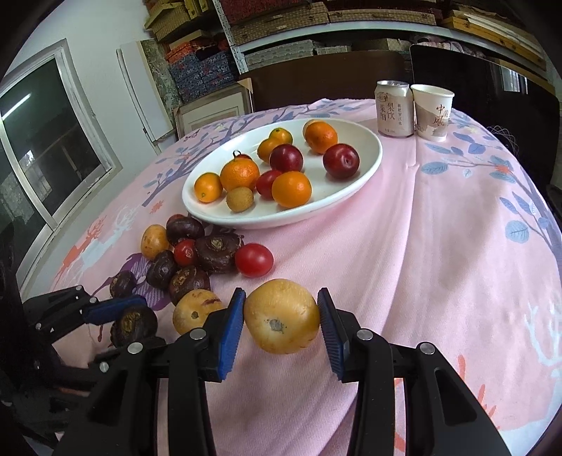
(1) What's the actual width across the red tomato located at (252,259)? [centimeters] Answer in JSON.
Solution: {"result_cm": 3.0}
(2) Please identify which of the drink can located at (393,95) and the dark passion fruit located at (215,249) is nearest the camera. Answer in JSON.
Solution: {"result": "dark passion fruit"}
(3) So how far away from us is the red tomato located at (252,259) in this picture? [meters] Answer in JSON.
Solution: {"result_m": 0.165}
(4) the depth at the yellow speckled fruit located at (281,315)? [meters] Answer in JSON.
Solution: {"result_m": 0.102}
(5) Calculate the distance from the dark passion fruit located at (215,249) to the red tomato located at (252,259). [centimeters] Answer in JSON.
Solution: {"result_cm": 3.8}
